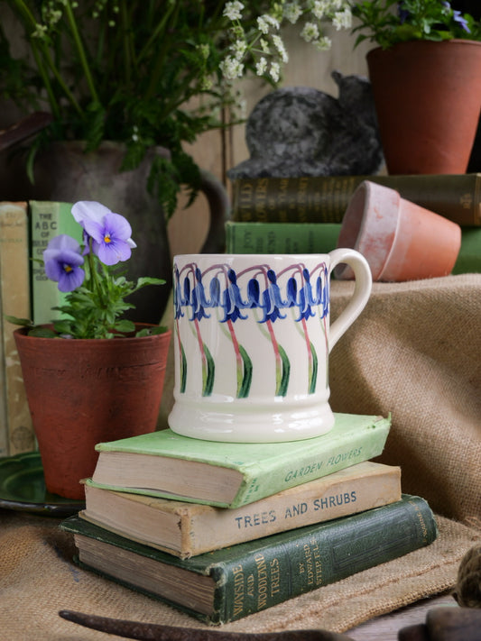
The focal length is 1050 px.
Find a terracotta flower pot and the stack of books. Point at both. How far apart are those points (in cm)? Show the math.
Terracotta flower pot: at (89, 398), depth ≈ 58.6 cm
Stack of books: at (245, 517), depth ≈ 50.1 cm
Difference in the image plane ≈ 10.0 cm
Depth difference = 58.6 − 50.1 = 8.5 cm
Total distance = √(difference in the image plane² + depth difference²) = √(10.0² + 8.5²) = 13.1 cm
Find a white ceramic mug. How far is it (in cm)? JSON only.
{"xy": [258, 343], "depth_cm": 52.3}
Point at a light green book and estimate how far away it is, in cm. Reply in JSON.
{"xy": [235, 462], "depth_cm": 48.5}
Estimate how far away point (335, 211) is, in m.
0.79
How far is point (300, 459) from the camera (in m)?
0.51
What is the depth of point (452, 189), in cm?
76.1
